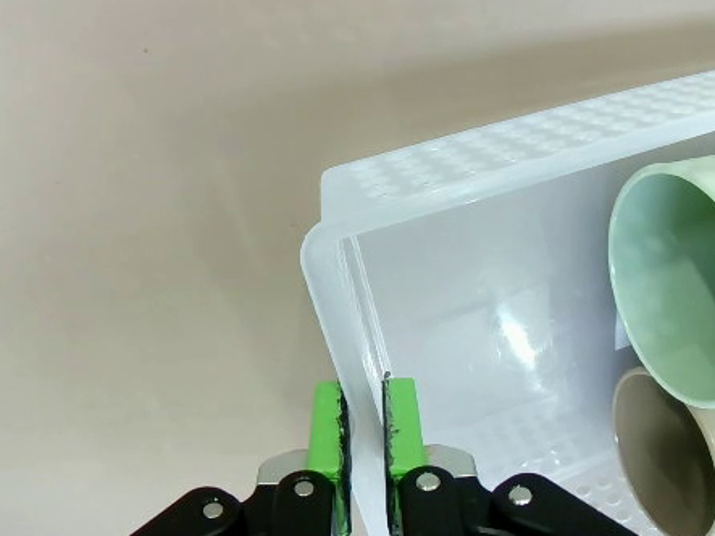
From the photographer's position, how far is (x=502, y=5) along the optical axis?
20.2 cm

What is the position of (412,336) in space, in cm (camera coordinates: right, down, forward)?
(2.3, 2.9, 24.1)

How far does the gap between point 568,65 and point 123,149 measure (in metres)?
0.182

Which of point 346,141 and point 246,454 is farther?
point 246,454

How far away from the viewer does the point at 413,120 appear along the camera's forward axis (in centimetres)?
22.0

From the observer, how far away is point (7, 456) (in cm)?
29.3

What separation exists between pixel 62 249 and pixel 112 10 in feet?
0.351

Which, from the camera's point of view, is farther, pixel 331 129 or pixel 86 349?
pixel 86 349

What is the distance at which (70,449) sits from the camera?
289 mm

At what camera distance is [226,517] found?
94 millimetres

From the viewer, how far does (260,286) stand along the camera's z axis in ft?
0.816

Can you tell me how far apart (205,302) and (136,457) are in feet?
0.363

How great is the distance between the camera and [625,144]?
5.27 inches

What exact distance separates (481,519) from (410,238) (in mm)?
134

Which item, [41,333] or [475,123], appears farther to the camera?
[41,333]

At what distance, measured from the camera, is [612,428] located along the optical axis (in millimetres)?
264

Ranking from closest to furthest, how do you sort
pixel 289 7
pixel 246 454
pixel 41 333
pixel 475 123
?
pixel 289 7 → pixel 475 123 → pixel 41 333 → pixel 246 454

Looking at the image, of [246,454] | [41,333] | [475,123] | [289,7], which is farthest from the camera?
[246,454]

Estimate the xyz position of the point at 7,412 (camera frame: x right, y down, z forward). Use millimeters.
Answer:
(-194, 82, 279)

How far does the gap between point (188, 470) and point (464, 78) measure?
9.46 inches

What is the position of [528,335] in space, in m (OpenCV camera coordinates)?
(0.076, 0.030, 0.250)

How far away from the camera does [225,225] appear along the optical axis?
23.6cm

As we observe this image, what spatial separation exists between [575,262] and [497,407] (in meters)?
0.078
